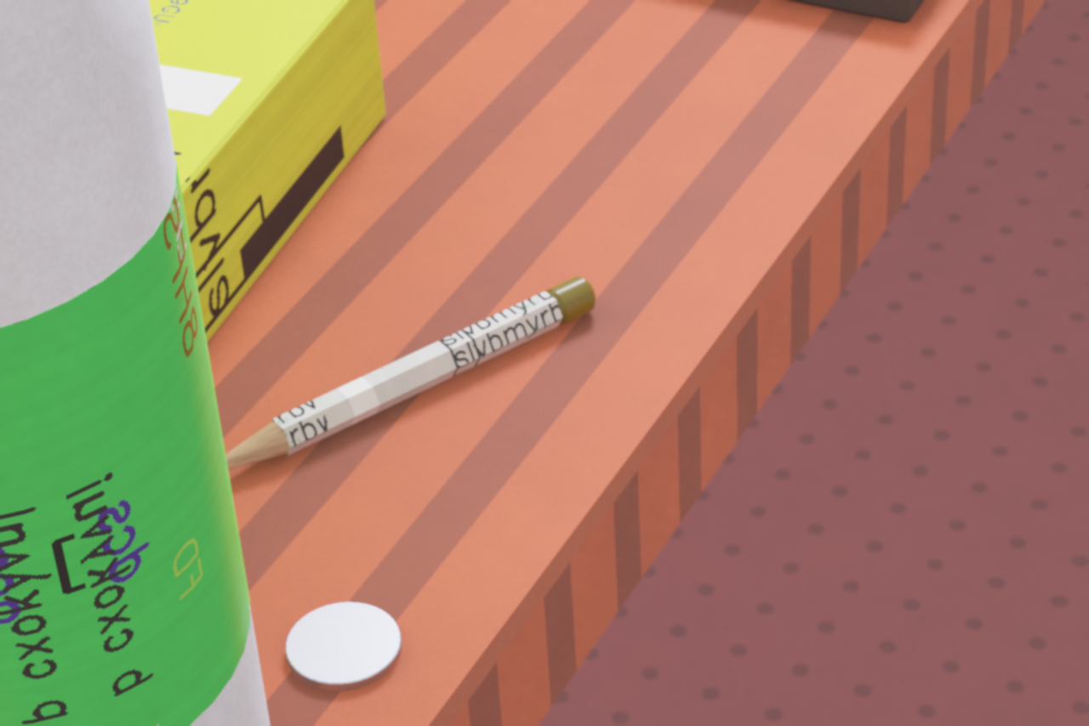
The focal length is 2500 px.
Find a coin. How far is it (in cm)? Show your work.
Position in the image: (343, 646)
Endpoints: (286, 646), (401, 646)
Apparent span = 401 - 286 = 115 px
Real span ≈ 1.9 cm
Distance = focal length × real span / apparent span = 2500 × 1.9 / 115 = 41.3 cm
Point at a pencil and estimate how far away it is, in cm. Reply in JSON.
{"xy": [416, 372], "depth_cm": 45.5}
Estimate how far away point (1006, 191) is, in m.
2.055
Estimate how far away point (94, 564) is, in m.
0.314
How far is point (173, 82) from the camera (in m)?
0.481
